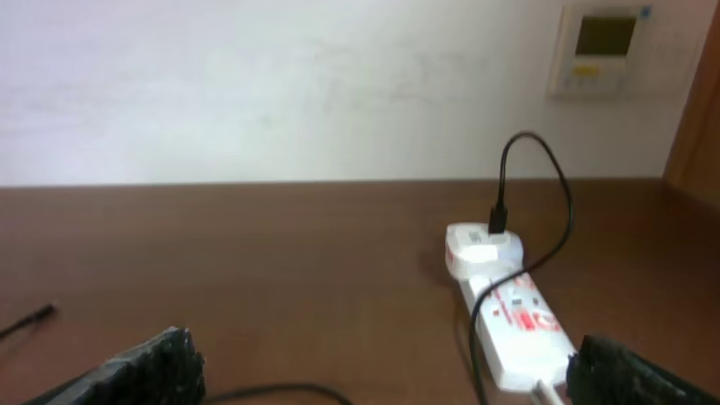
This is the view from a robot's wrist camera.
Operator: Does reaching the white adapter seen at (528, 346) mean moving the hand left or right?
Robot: right
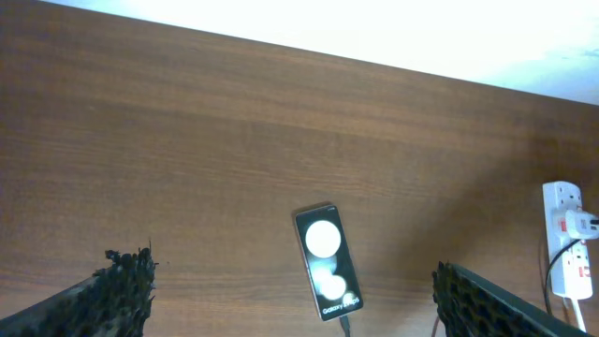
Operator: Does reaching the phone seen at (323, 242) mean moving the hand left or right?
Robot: right
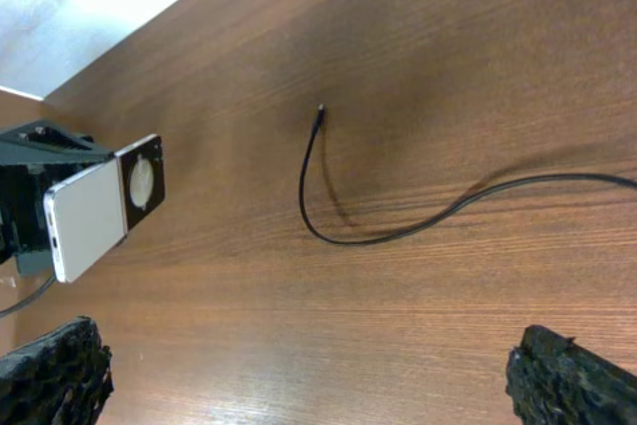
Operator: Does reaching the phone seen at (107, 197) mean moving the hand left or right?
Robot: left
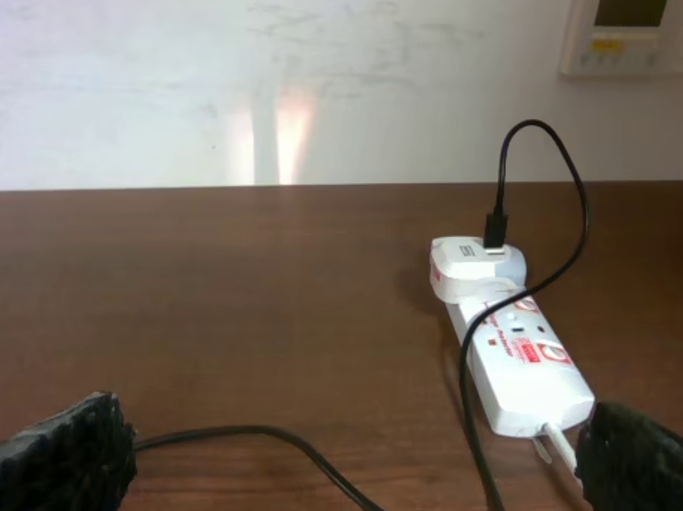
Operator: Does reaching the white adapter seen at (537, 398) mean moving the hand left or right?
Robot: right
